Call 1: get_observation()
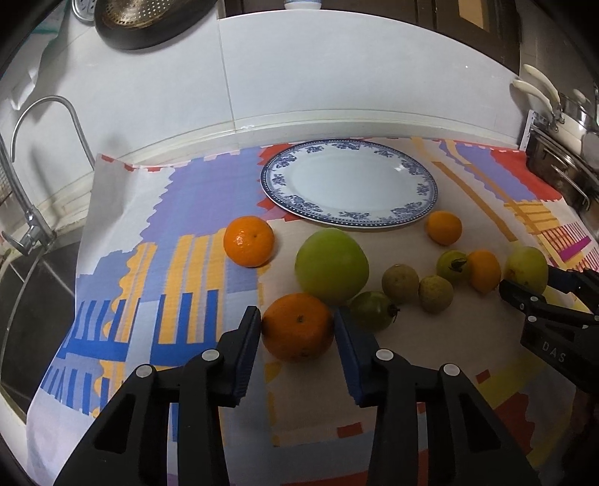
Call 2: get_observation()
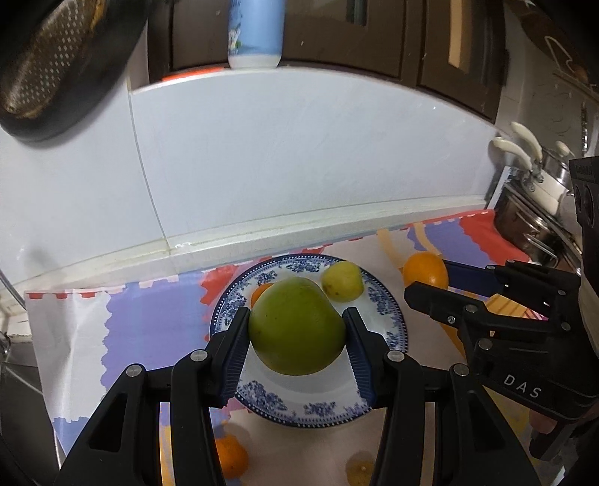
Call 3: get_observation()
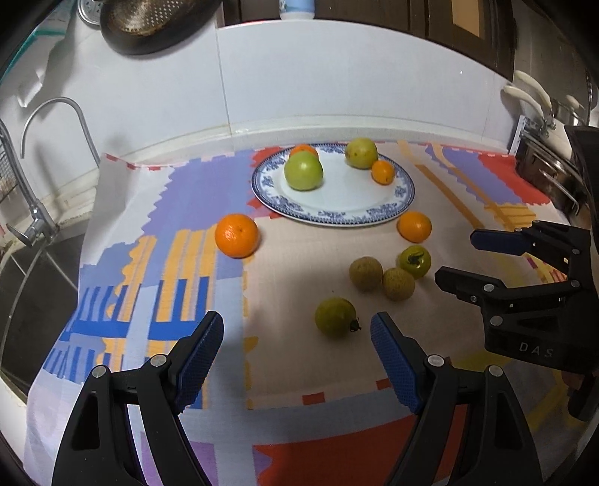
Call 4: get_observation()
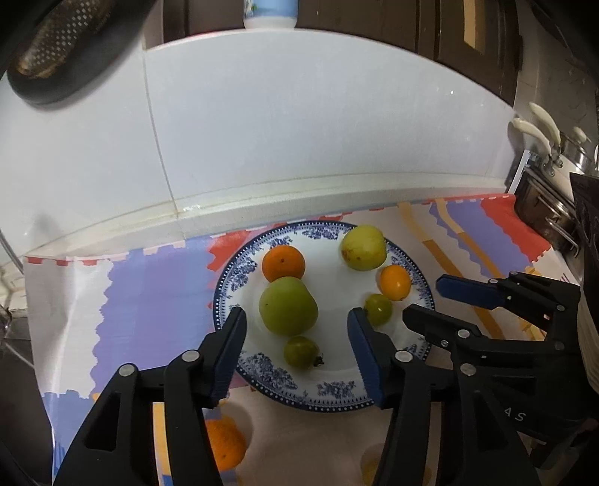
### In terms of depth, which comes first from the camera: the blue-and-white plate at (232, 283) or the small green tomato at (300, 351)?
the small green tomato

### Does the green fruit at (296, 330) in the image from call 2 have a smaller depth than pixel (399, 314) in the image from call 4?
yes

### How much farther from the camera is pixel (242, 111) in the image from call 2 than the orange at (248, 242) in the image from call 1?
3.0 cm

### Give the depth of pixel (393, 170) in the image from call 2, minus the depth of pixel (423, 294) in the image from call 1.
16.9 cm

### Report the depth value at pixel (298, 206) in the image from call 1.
21.3 cm

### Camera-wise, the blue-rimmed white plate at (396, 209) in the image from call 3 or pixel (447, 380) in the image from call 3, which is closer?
pixel (447, 380) in the image from call 3

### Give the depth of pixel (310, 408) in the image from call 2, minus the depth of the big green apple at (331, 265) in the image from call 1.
4.6 cm

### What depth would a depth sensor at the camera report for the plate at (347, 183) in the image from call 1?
25.6 cm

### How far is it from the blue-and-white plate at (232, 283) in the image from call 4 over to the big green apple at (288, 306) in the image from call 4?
7.6 cm

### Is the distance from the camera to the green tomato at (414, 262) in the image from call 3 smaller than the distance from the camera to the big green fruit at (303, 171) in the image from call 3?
yes

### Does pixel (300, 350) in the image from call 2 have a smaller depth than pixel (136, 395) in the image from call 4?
no

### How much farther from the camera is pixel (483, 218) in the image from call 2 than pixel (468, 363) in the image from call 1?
31.5 cm

